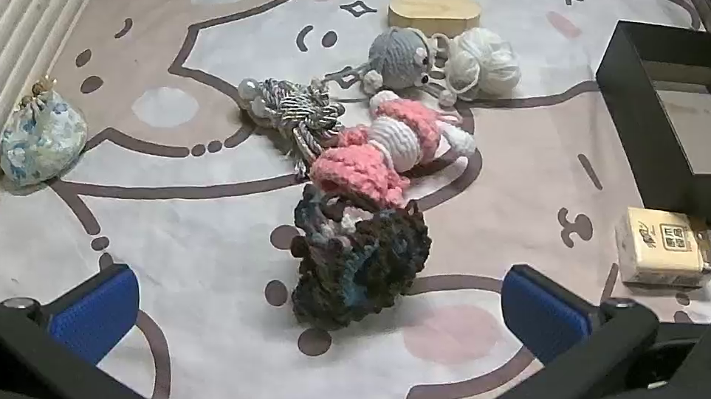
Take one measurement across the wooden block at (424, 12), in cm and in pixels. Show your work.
Actual size: about 8.7 cm
Edge pixels: (389, 9), (479, 18)
Apparent size = sqrt((479 - 389)^2 + (18 - 9)^2) = 90 px
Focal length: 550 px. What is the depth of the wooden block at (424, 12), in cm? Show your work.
Distance = focal length * actual size / apparent size = 550 * 8.7 / 90 = 53.2 cm
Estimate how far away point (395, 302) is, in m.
0.38
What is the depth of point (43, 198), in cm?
46.6
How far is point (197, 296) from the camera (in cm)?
39.6
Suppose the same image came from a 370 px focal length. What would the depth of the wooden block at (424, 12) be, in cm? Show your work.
Distance = focal length * actual size / apparent size = 370 * 8.7 / 90 = 35.8 cm
